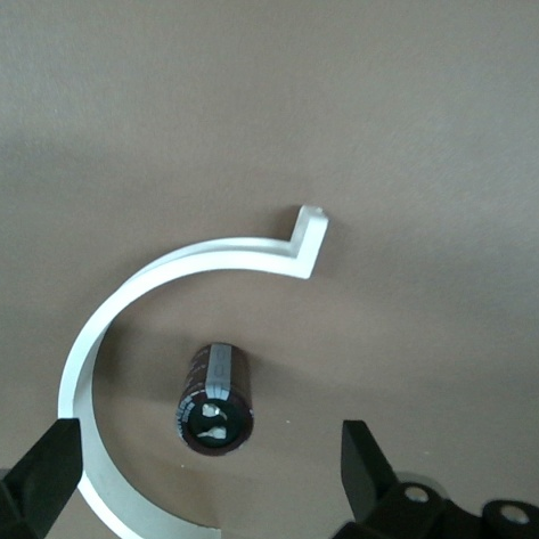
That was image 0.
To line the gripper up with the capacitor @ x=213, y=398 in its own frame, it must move 0.7 in up.
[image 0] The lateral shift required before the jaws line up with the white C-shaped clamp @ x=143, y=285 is 1.1 in to the left.
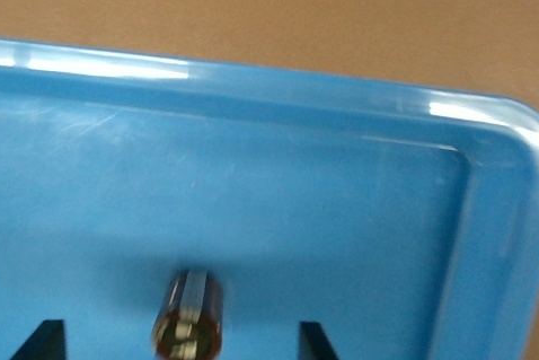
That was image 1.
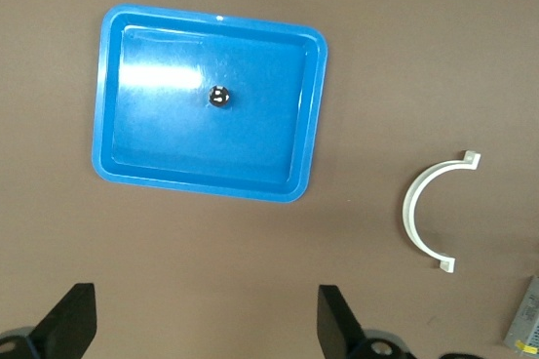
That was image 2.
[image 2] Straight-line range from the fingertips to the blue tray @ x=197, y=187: 16.7 in.
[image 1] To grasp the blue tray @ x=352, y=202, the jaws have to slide right.
